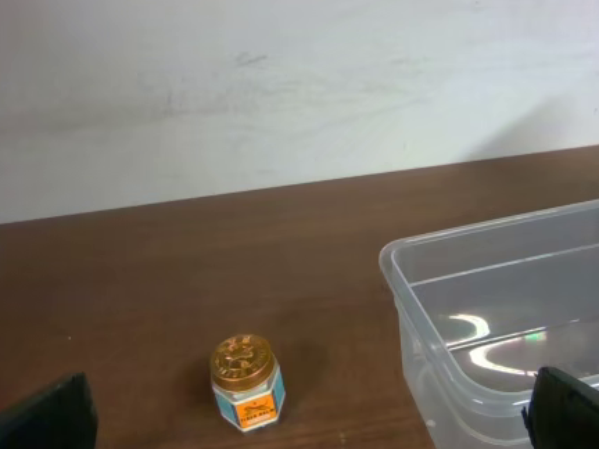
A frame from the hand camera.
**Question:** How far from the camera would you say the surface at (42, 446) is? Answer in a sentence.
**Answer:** The surface at (42, 446) is at a depth of 7.8 cm.

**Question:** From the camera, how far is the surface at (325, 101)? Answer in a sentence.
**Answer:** From where the picture was taken, the surface at (325, 101) is about 58.3 cm away.

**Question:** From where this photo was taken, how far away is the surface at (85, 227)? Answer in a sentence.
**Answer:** The camera is separated from the surface at (85, 227) by 59.7 cm.

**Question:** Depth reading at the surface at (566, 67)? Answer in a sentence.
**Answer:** The distance from the camera to the surface at (566, 67) is 57.2 cm.

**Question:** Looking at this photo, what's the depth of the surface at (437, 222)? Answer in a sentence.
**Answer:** The distance from the camera to the surface at (437, 222) is 48.9 cm.

